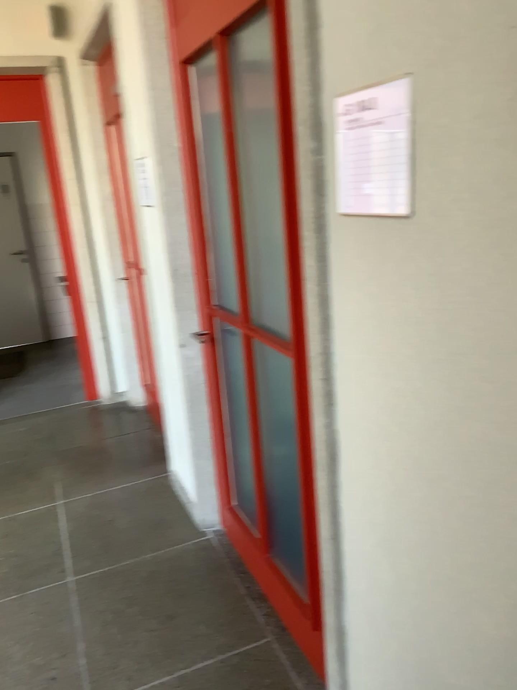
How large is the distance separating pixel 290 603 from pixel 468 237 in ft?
5.39

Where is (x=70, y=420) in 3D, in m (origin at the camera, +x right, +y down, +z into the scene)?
(-1.35, 0.60, 4.12)

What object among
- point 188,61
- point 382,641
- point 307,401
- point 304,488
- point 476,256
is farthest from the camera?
point 188,61

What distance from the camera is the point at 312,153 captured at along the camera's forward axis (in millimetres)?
1139

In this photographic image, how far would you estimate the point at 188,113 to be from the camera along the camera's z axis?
83.0 inches

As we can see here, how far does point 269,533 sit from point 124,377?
2.60m

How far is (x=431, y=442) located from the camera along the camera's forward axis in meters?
0.98

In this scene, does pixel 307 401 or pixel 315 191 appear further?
pixel 307 401

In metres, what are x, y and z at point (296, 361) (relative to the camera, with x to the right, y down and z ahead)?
(0.11, 0.07, 1.65)

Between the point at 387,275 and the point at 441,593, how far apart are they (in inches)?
22.9

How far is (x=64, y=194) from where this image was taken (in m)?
4.12

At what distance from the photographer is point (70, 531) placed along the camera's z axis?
2.76 metres

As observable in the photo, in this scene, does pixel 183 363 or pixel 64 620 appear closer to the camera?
pixel 64 620

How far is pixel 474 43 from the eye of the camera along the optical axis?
0.75 meters

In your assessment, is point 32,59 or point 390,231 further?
point 32,59

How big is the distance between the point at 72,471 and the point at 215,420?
1.30m

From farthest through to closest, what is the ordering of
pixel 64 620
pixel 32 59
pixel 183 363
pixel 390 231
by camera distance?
1. pixel 32 59
2. pixel 183 363
3. pixel 64 620
4. pixel 390 231

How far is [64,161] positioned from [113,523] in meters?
2.56

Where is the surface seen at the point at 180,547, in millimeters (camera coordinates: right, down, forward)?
(-346, 943, 2568)

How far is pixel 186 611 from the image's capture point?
2178mm

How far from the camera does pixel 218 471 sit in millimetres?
2545

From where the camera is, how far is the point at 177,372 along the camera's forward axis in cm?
267

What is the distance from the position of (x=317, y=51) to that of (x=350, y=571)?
1.16 meters
